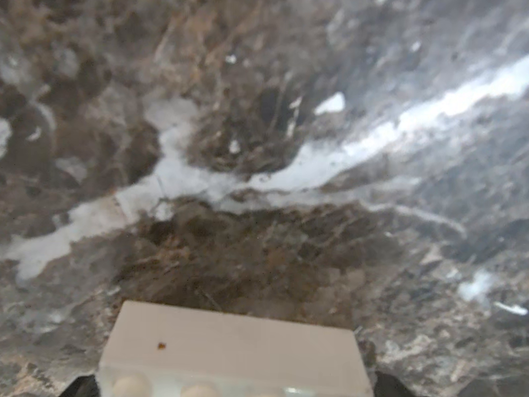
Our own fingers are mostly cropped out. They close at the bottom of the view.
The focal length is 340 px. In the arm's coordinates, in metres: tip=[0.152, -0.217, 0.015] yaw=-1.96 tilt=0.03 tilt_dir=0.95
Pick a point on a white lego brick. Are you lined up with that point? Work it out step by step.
White lego brick: pixel (226, 353)
Where the gripper would land: (235, 396)
Error right in the picture ≈ -0.002 m
Error up in the picture ≈ 0.021 m
Picture right, in the arm's axes = (cos(yaw), sin(yaw)) = (cos(-1.96), sin(-1.96)) = (-0.379, -0.925)
Picture up, in the arm's axes = (-sin(yaw), cos(yaw)) = (0.925, -0.379)
Move = error right × picture right + error up × picture up = -0.002 × (-0.379, -0.925) + 0.021 × (0.925, -0.379) = (0.020, -0.006) m
Goal = tip + move = (0.152, -0.217) + (0.020, -0.006) = (0.172, -0.223) m
Distance to move = √(0.020² + (-0.006)²) = 0.021 m
Lined up (within 0.02 m)? 0.021 ≥ 0.02, so no
